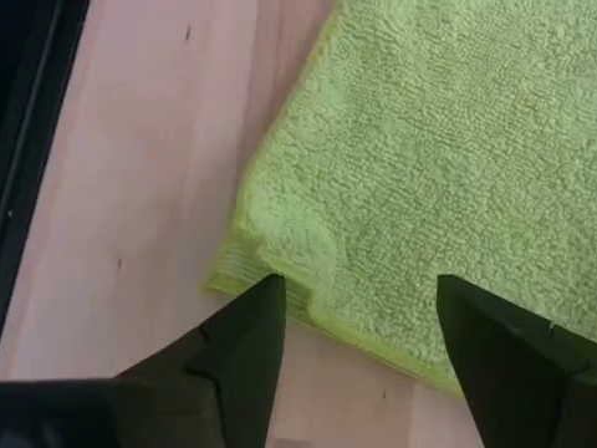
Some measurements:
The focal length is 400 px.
Prompt: Am I right that the spot at (219, 77) is closer to the camera than the spot at (449, 428), or not?
Response: no

Prompt: Give the depth of the spot at (175, 40) relative to the camera.
Response: 161 mm

Prompt: Distance of the spot at (219, 77) relative to the spot at (271, 199)?
Response: 54 mm

